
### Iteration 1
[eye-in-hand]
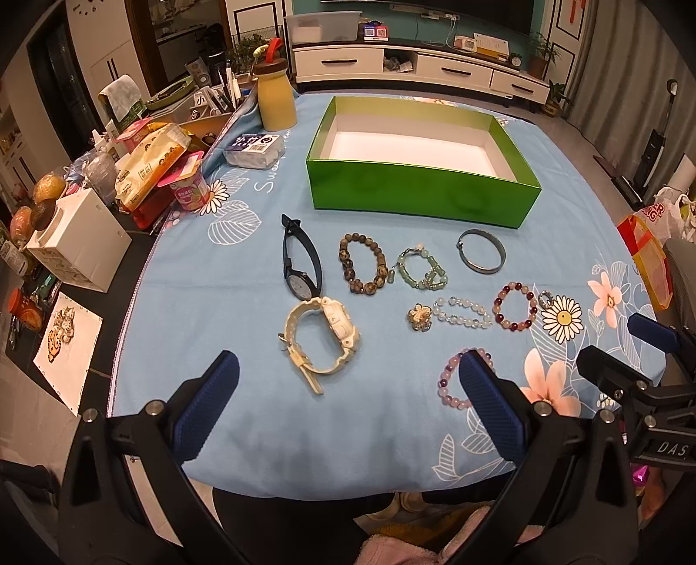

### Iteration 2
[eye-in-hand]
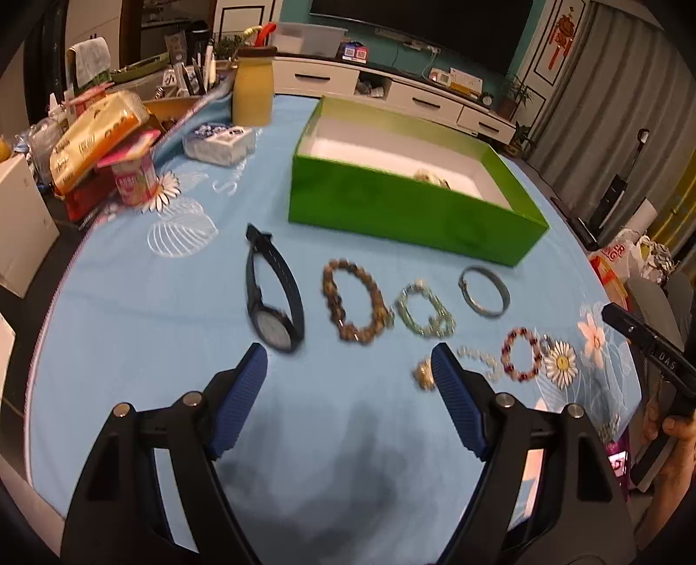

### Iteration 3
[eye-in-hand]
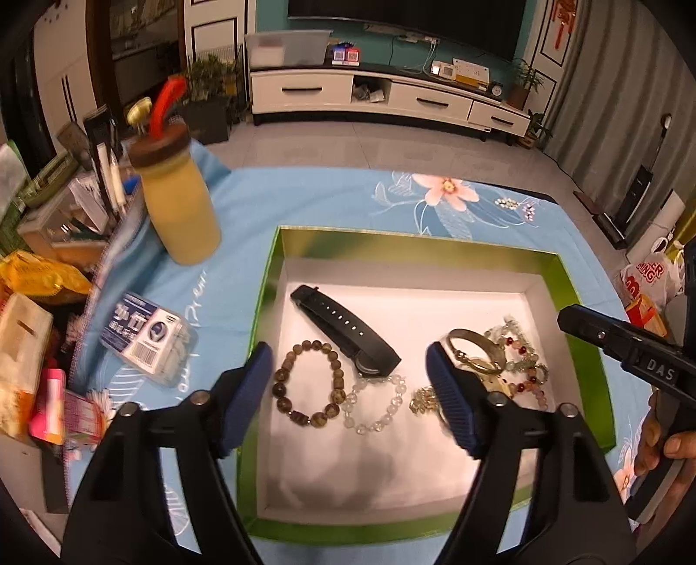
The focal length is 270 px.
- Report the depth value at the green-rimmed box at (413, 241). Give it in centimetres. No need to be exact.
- 20 centimetres.
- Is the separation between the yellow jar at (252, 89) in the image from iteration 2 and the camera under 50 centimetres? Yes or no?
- Yes.
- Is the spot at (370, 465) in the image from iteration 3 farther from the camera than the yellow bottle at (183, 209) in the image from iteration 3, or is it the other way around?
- The yellow bottle at (183, 209) in the image from iteration 3.
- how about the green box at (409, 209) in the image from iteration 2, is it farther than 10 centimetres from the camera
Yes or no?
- Yes.
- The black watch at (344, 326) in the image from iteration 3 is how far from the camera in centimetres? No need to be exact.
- 20 centimetres.
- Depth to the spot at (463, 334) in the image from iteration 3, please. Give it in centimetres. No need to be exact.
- 23 centimetres.
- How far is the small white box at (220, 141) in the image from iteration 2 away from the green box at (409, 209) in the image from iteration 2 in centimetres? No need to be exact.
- 23 centimetres.
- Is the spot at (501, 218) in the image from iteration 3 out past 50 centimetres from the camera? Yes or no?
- No.
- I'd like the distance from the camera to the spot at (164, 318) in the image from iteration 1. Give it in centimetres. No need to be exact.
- 25 centimetres.
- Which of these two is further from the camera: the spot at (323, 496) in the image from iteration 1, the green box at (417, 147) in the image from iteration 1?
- The green box at (417, 147) in the image from iteration 1.
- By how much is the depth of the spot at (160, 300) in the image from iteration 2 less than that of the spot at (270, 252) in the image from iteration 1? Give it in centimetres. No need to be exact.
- 12 centimetres.
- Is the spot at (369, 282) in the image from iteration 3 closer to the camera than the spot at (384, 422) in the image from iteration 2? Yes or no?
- No.
